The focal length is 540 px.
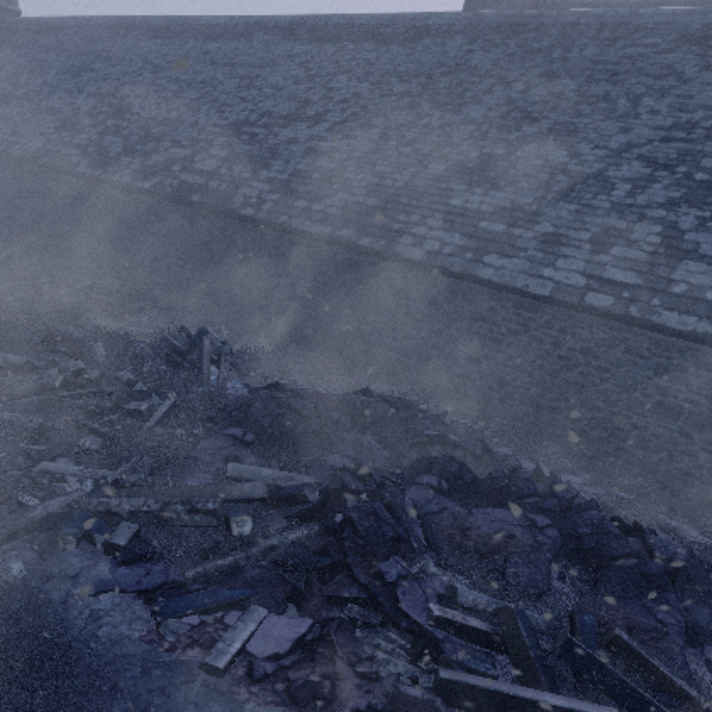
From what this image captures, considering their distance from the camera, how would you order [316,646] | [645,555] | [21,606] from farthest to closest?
[645,555] → [316,646] → [21,606]

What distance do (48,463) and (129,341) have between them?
5332 mm

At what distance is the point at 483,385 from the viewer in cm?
1153

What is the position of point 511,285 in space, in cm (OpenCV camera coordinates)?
(282, -123, 1087)

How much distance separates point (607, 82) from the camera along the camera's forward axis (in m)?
14.0

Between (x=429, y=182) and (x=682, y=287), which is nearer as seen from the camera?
(x=682, y=287)

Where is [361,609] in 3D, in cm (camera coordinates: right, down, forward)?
(5, 255, 519)

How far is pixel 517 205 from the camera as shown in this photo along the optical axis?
12142 millimetres

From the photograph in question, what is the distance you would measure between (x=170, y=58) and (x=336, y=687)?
23517 millimetres

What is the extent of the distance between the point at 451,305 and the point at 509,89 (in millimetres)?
6477

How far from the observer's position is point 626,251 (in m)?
10.8

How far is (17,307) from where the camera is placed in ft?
38.2

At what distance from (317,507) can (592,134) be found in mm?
10810

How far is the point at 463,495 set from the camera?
7.49 meters

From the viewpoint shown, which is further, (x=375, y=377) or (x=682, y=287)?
(x=375, y=377)

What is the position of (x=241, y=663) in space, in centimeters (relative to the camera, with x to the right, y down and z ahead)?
(-99, 268, 433)

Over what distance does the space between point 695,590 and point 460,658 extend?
353 centimetres

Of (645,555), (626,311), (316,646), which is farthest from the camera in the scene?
(626,311)

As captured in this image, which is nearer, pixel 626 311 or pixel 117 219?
pixel 626 311

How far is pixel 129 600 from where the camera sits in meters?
4.72

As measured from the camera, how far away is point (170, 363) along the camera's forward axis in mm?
10558

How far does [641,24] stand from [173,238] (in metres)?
12.9

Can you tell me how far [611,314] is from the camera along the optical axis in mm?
10056
